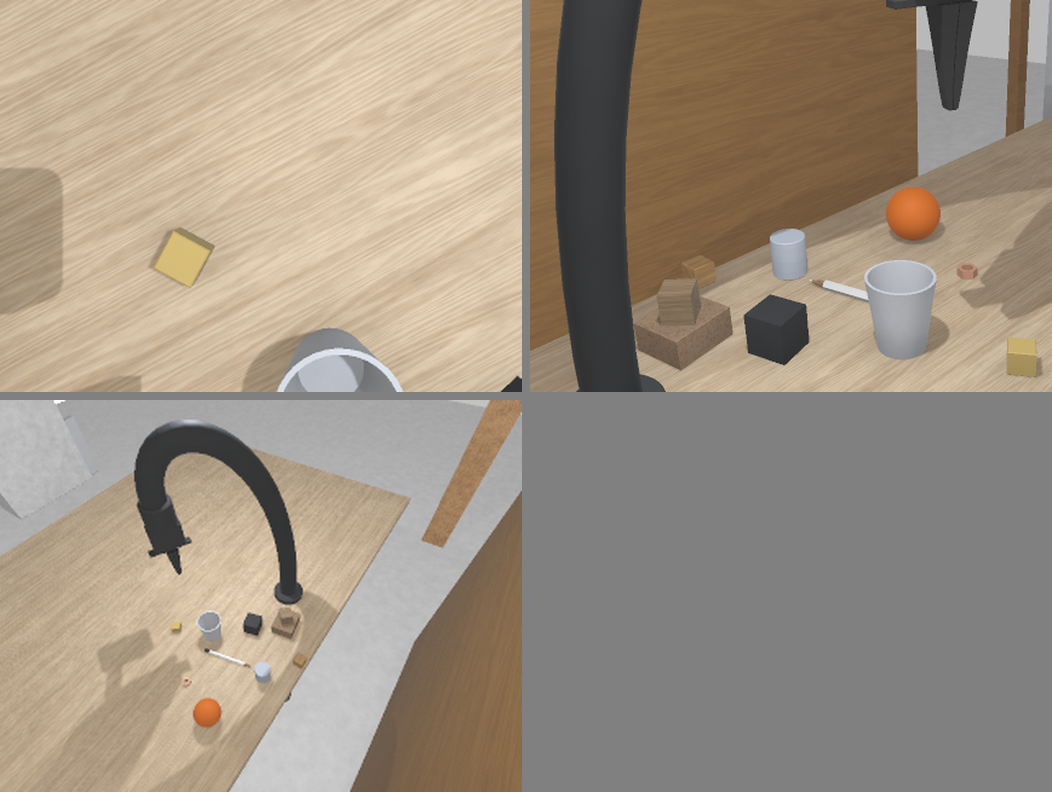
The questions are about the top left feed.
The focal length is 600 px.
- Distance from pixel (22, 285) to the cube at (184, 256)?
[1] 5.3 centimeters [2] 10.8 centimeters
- [2] 10.8 centimeters
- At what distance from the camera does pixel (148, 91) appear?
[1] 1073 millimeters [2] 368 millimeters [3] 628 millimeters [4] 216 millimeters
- [2] 368 millimeters
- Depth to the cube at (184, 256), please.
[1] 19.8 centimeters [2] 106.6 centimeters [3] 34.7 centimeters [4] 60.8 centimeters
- [3] 34.7 centimeters
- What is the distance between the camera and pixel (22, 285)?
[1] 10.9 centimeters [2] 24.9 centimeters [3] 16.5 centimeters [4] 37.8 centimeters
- [4] 37.8 centimeters
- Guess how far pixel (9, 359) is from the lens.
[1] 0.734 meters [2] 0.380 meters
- [2] 0.380 meters
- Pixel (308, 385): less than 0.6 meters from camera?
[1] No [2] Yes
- [2] Yes
